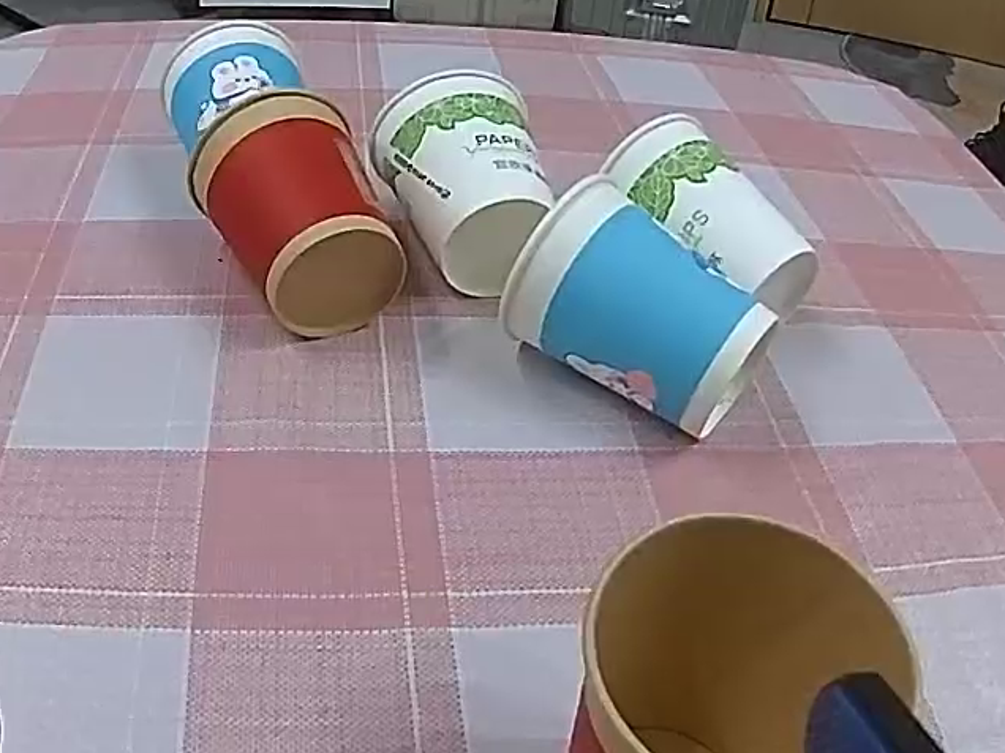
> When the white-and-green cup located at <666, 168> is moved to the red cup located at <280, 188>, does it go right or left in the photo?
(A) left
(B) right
(A) left
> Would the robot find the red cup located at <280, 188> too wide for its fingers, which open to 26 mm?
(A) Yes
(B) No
(A) Yes
